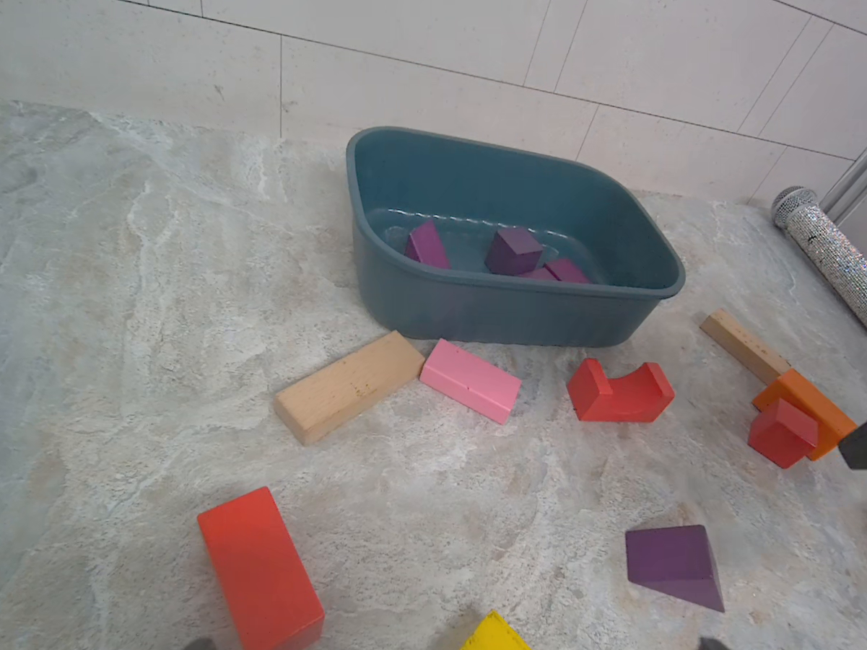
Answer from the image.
Prompt: If the arm slides the red bar to the left in the image, does that move it toward or away from the red cube at (782, 431)?
Response: away from

Prompt: Moving straight from the camera at a steady speed, which of the red cube at (782, 431) or the red bar would be reached sooner?
Response: the red bar

Prompt: If the purple wedge slid sideways at a constant speed, which way, right or left, would get it out of the photo sooner?
Response: right

Prompt: If the items were numbered upward starting from the bottom of the picture, which of the purple wedge or the red cube at (782, 431) gets the larger number?
Response: the red cube

Prompt: If this photo were printed and then turned round through a full circle, which side would the red bar be on, right or left?
Response: left

Prompt: If the camera's near clipping plane were pushed steadily outward, which of the red cube at (782, 431) or the red bar would get clipped first?
Response: the red bar

